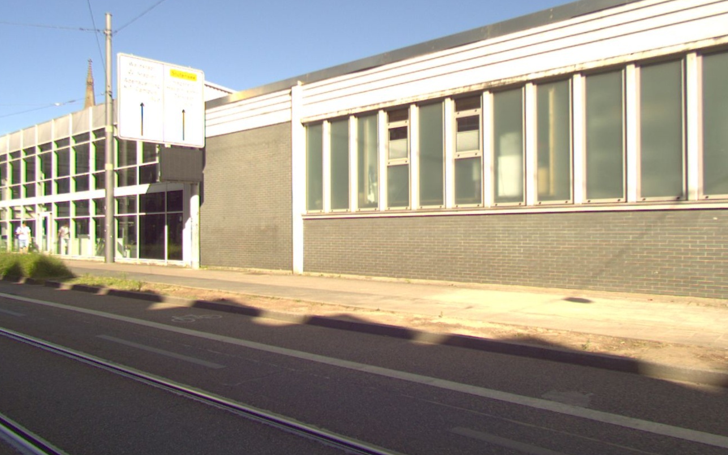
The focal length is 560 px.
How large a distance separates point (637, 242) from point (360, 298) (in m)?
5.56

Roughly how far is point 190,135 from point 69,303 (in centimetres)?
815

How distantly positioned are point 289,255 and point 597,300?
9.21 meters

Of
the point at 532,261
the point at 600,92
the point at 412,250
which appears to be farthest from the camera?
the point at 412,250

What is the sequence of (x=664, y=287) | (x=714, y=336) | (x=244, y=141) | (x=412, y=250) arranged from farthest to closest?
1. (x=244, y=141)
2. (x=412, y=250)
3. (x=664, y=287)
4. (x=714, y=336)

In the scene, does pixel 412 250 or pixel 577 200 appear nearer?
pixel 577 200

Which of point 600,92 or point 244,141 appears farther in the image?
point 244,141

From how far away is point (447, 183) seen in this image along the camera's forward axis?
13657 millimetres

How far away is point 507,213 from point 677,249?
11.2 ft

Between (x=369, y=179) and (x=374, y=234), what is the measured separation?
1470 mm

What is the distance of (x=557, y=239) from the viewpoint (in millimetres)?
11978

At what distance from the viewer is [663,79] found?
35.4 ft

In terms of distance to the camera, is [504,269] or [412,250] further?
[412,250]

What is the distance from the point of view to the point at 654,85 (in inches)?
426

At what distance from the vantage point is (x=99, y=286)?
16.0 m

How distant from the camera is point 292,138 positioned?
16977 mm

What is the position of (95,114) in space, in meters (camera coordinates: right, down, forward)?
(-12.42, -5.09, 25.65)

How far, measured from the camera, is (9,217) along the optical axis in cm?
3289

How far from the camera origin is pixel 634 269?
11015 millimetres

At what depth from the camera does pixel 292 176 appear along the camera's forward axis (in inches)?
673

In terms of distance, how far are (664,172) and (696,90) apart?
1515 mm

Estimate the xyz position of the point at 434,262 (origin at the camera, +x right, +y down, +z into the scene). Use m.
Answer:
(1.71, 0.83, 13.91)

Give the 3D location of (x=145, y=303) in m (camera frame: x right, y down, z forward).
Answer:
(-4.90, 1.65, 12.49)
